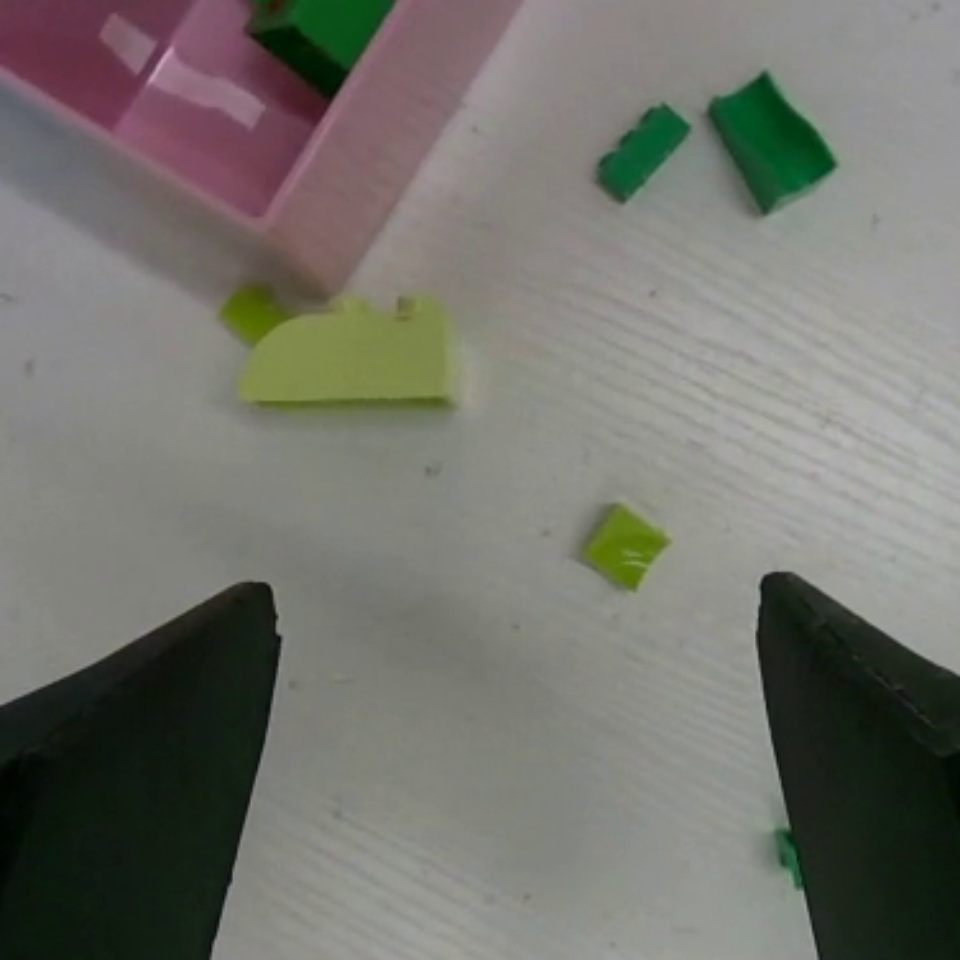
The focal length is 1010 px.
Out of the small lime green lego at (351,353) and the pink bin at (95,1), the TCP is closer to the small lime green lego.
